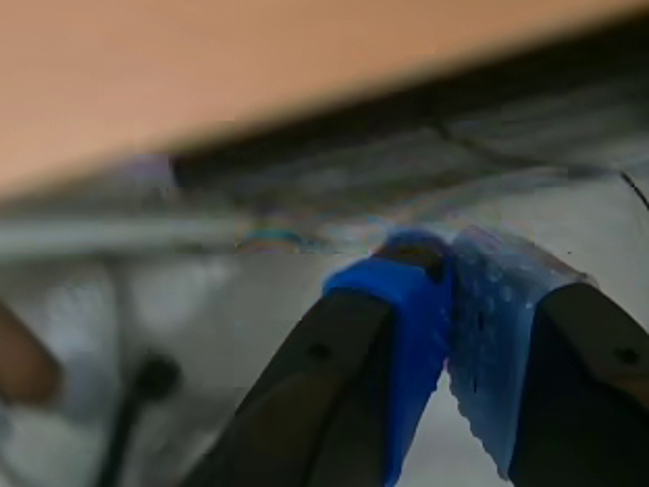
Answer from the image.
depth of pixel (367, 371) (centimeters) ... 9
pixel (412, 38) to pixel (123, 82) straight line (centimeters) ... 16
pixel (123, 82) camera range (centimeters) ... 45
sensor-to-pixel (412, 38) distance (centimeters) ... 40
nearer of pixel (71, 15) and pixel (562, 294) ... pixel (562, 294)
pixel (491, 327) depth value (centimeters) ... 12
pixel (562, 294)–pixel (367, 371) distance (centimeters) ... 3
